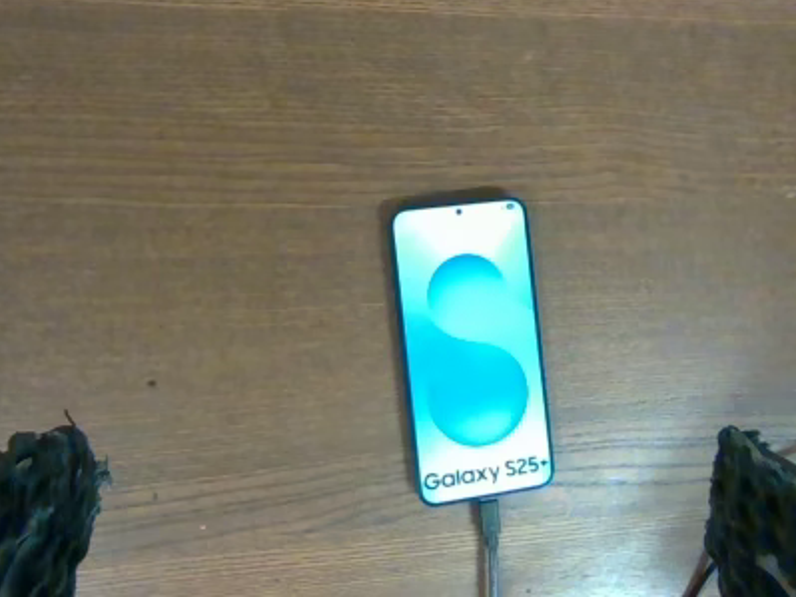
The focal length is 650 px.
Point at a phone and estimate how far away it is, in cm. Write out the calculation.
Pixel: (461, 244)
Opposite edges: (456, 204), (489, 496)
Size in the image = sqrt((489 - 456)**2 + (496 - 204)**2) = 294 px
True size ~ 15.7 cm
Distance = focal length * true size / size in the image = 650 * 15.7 / 294 = 34.7 cm
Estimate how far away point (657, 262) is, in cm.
37.8
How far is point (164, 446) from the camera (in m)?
0.326
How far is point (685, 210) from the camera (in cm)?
38.3
